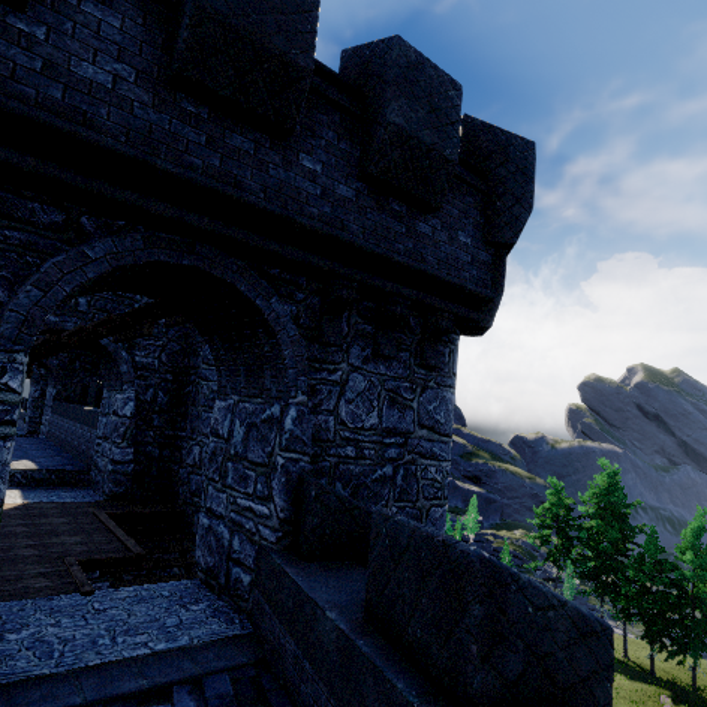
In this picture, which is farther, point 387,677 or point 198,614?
point 198,614

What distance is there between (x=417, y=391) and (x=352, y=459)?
1.61m

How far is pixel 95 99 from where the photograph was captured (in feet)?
14.1

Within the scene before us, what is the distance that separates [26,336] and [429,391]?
5.53m

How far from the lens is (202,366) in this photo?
12308mm

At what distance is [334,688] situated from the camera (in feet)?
12.0

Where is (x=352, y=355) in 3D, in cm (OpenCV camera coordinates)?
(-2, 4, 676)

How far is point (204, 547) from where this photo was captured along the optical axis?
7.04 metres

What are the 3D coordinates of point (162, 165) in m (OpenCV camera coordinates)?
(-1.86, -1.82, 4.61)

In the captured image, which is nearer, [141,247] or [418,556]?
[418,556]

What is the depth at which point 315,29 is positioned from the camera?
210 inches

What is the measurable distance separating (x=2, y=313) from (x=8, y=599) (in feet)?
12.7

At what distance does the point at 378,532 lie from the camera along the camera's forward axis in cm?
391

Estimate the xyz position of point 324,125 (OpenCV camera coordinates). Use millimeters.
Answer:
(-375, -2830, 6013)

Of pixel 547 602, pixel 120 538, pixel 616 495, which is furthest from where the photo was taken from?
pixel 616 495

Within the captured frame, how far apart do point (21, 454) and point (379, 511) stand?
51.5ft

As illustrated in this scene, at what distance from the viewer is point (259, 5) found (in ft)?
16.0

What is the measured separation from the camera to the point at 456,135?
685 centimetres

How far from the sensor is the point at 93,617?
17.9 feet

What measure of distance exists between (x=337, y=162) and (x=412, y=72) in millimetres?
1555

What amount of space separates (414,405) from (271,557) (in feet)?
10.6

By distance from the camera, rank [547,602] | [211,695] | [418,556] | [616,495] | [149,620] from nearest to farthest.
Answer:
[547,602]
[418,556]
[211,695]
[149,620]
[616,495]
